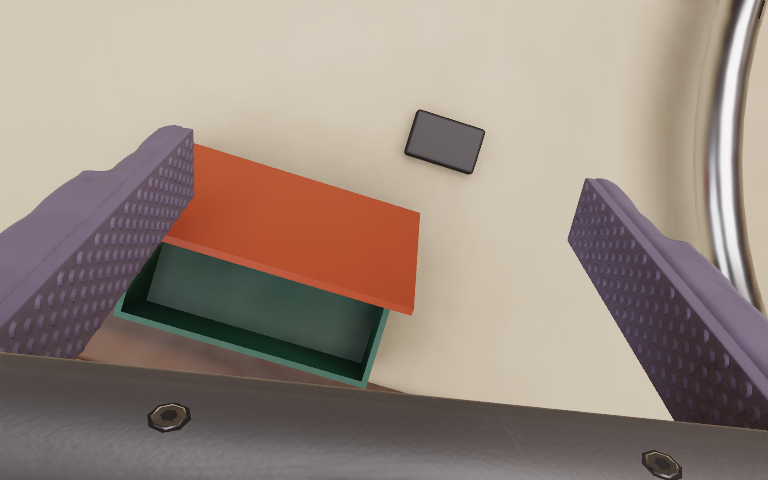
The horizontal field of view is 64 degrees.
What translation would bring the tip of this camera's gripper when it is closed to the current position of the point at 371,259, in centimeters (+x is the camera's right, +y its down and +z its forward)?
(-0.6, 2.6, 4.2)

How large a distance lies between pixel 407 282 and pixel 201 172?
0.349 ft

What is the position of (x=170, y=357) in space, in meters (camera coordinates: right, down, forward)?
(-0.137, 0.075, 0.395)

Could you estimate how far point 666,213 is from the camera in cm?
35.4

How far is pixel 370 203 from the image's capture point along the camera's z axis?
0.298 meters

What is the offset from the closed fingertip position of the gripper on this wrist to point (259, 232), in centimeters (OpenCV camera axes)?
(-5.0, 1.5, 3.4)

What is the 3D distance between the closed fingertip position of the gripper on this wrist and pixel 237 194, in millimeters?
86

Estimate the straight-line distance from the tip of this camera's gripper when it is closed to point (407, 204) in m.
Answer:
0.140

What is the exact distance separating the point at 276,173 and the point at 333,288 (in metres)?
0.094

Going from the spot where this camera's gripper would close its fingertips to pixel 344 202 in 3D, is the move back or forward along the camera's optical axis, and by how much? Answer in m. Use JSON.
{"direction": "forward", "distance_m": 0.083}

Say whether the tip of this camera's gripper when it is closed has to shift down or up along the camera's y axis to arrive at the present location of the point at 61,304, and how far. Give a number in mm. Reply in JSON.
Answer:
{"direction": "down", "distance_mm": 30}

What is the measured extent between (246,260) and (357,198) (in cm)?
9.0

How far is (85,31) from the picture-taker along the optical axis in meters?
0.335

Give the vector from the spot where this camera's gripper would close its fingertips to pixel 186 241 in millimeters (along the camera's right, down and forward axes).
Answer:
(-72, 19, 13)

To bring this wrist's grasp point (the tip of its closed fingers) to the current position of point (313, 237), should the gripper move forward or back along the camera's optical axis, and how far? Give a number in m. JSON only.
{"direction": "forward", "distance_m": 0.043}

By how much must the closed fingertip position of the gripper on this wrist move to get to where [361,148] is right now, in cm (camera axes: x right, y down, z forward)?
(-1.4, -3.3, 13.7)

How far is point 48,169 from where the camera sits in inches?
13.29

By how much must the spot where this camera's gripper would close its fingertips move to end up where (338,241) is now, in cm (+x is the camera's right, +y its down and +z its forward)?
(-2.0, 1.9, 4.7)

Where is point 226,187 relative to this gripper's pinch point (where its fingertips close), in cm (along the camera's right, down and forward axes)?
(-7.0, -0.5, 6.0)

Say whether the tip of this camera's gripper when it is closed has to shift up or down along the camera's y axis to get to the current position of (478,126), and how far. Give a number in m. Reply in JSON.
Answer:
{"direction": "up", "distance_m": 0.046}
